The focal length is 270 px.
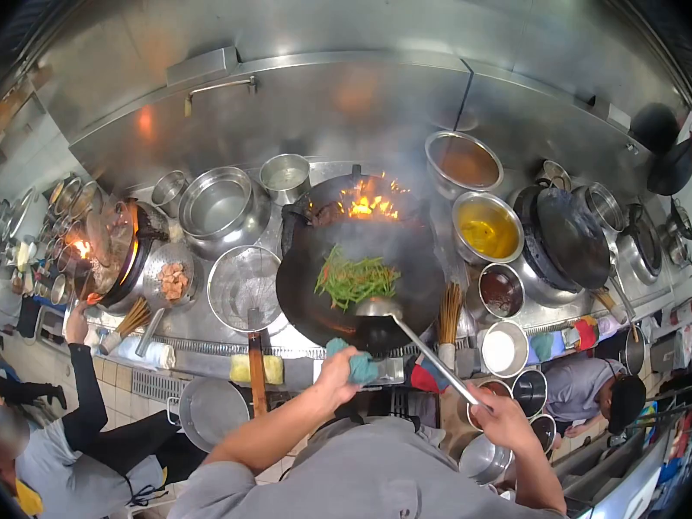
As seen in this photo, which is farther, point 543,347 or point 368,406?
point 368,406

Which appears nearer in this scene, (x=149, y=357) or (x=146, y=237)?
(x=149, y=357)

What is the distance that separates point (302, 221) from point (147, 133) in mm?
1354

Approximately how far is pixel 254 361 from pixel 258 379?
0.059 m

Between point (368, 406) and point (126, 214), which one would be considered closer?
point (126, 214)

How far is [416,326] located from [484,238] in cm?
40.1

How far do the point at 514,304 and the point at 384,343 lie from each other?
1.397 feet

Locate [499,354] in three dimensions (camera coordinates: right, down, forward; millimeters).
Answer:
(457, 281, 660)

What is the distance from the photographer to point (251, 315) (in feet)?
2.648

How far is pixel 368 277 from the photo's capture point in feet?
2.540

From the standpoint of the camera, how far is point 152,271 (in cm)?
84.8

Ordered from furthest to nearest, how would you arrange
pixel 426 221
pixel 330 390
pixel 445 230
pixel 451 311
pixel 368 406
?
1. pixel 368 406
2. pixel 445 230
3. pixel 426 221
4. pixel 451 311
5. pixel 330 390

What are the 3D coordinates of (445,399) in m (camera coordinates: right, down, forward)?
(0.303, 0.422, 0.685)

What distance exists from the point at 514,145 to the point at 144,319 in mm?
1857

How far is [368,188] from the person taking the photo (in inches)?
32.09

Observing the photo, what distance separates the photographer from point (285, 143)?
1112 mm

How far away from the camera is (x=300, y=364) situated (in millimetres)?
722

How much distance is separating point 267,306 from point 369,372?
0.482 metres

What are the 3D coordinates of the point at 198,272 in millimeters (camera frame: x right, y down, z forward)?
(-573, 53, 924)

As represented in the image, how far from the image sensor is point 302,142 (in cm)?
110.4

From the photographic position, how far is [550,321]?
0.800m

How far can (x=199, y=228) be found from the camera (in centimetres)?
95.9

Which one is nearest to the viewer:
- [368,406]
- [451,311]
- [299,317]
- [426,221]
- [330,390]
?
[330,390]
